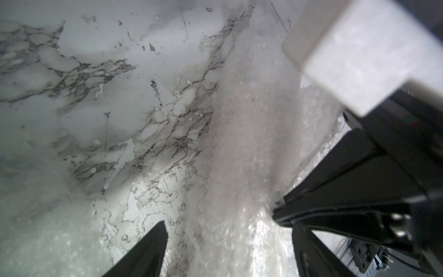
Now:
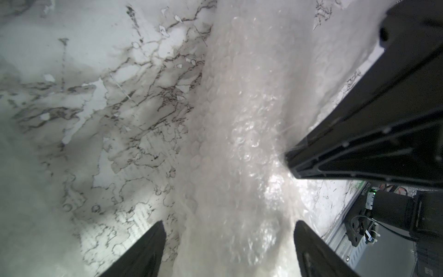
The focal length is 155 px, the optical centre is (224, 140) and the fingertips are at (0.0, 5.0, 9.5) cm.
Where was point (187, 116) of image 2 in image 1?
[196, 159]
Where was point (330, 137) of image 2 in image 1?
[300, 204]
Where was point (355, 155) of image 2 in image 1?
[321, 217]
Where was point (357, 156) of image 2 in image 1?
[323, 218]
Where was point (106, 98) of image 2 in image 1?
[134, 152]
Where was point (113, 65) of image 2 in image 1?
[140, 126]
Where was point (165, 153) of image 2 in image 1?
[177, 190]
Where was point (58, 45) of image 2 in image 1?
[103, 117]
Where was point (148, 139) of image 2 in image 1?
[165, 180]
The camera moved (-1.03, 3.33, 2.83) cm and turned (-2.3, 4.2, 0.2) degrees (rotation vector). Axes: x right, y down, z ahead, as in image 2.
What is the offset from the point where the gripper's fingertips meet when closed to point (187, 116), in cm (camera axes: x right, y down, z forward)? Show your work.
Same point in image 1: (196, 159)
Lens distortion: small, but non-square pixels can throw off triangulation
Estimated depth ≈ 14.2 cm
Right of the camera ≈ -3.4 cm
Down from the camera ≈ -2.0 cm
From the fingertips = (right, down, depth) - fingertips = (-3.4, -2.0, 14.2) - (0.0, 5.0, 9.5) = (-3.4, -7.0, 4.7) cm
Is that point where the fingertips would close? no
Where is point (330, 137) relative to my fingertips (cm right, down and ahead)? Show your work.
Same point in image 1: (300, 204)
Lens distortion: small, but non-square pixels can throw off triangulation
Estimated depth ≈ 7.8 cm
Right of the camera = (x - centre x) × depth / focal length = (330 - 224) × 7.8 / 155 = 5.3 cm
Down from the camera = (y - centre y) × depth / focal length = (137 - 140) × 7.8 / 155 = -0.2 cm
From the fingertips = (right, down, depth) - fingertips = (5.3, -0.2, 7.8) - (0.0, 5.0, 9.5) = (5.3, -5.2, -1.7) cm
Is that point where the fingertips would close? no
